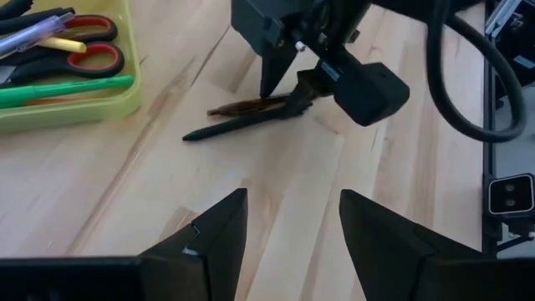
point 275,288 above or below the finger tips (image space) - below
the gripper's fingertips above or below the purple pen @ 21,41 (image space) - below
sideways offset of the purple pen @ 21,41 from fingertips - left 21.9 centimetres
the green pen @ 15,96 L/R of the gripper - left
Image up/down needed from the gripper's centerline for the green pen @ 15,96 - up
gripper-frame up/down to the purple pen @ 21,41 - up 6.7 centimetres
